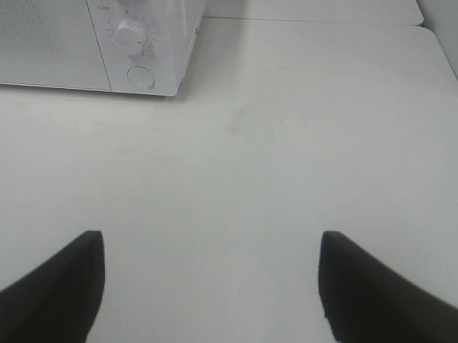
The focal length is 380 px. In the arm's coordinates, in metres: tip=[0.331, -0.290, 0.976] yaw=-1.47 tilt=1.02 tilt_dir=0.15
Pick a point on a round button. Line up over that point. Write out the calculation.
Round button: at (142, 78)
Where the gripper would land: below the picture
Gap right in the picture ≈ -0.106 m
Gap up in the picture ≈ 0.346 m
Picture right, in the arm's axes = (cos(yaw), sin(yaw)) = (cos(-1.47), sin(-1.47)) = (0.101, -0.995)
Picture up, in the arm's axes = (-sin(yaw), cos(yaw)) = (0.995, 0.101)
Move = gap right × picture right + gap up × picture up = -0.106 × (0.101, -0.995) + 0.346 × (0.995, 0.101) = (0.334, 0.140) m
Goal = tip + move = (0.331, -0.290) + (0.334, 0.140) = (0.665, -0.150) m
Distance to move = √(0.334² + 0.140²) = 0.362 m
Lined up to begin with (within 0.02 m)? 0.362 ≥ 0.02, so no
